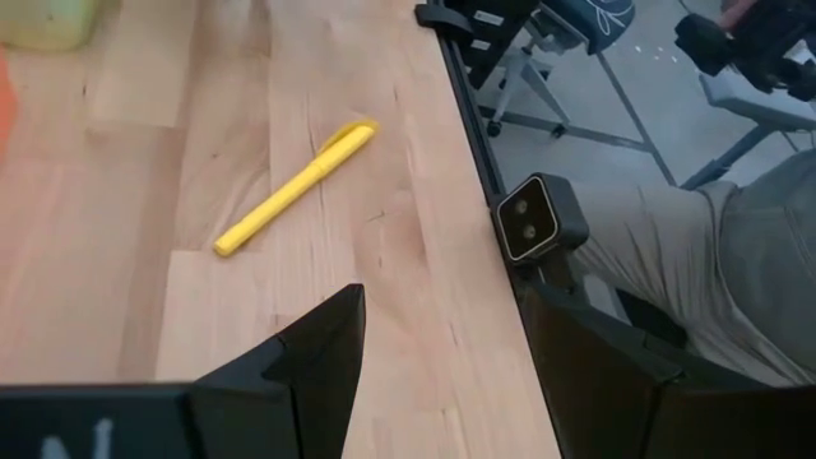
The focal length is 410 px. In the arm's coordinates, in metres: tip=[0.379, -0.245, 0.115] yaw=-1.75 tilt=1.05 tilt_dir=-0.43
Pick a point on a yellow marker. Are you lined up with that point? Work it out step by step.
Yellow marker: at (295, 190)
Where the gripper would land if lowered straight down: (339, 409)
Gap right in the picture ≈ -0.041 m
Gap up in the picture ≈ 0.110 m
Picture right, in the arm's axes = (cos(yaw), sin(yaw)) = (cos(-1.75), sin(-1.75)) = (-0.178, -0.984)
Picture up, in the arm's axes = (-sin(yaw), cos(yaw)) = (0.984, -0.178)
Move = gap right × picture right + gap up × picture up = -0.041 × (-0.178, -0.984) + 0.110 × (0.984, -0.178) = (0.116, 0.021) m
Goal = tip + move = (0.379, -0.245) + (0.116, 0.021) = (0.495, -0.224) m
Length of the move = √(0.116² + 0.021²) = 0.118 m
Lined up (within 0.02 m)? 0.118 ≥ 0.02, so no
